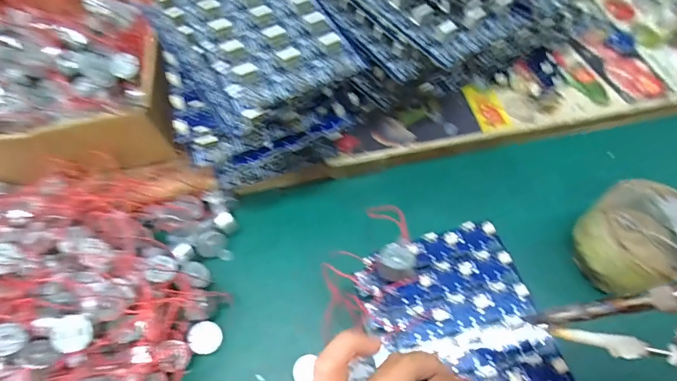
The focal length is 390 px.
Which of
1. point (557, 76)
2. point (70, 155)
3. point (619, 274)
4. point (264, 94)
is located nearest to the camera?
point (264, 94)

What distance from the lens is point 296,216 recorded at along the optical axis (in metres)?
0.367

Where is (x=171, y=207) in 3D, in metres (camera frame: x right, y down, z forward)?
(-0.145, 0.015, 0.337)

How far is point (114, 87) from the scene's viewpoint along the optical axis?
36.1 cm

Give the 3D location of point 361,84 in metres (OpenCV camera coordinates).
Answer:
(0.021, -0.096, 0.353)

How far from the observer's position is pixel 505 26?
302 millimetres

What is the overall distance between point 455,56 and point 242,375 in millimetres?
282

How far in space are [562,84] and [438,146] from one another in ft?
0.446

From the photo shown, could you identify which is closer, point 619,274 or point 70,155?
point 619,274

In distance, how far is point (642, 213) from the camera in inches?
12.84

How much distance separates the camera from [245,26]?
28.6 cm

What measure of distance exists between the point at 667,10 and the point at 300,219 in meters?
0.476

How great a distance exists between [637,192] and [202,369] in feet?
1.191

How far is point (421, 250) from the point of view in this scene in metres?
0.285

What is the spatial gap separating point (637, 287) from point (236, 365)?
0.302 meters

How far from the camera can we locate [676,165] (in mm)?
420

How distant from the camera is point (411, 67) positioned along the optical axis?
0.992ft

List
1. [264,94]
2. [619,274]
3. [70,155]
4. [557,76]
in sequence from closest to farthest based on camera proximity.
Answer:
[264,94]
[619,274]
[70,155]
[557,76]

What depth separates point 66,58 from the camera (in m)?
0.367

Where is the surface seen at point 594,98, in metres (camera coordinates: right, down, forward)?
(0.249, -0.090, 0.378)

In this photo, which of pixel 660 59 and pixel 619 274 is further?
pixel 660 59

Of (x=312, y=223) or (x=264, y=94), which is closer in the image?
(x=264, y=94)

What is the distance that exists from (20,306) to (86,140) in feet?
0.423
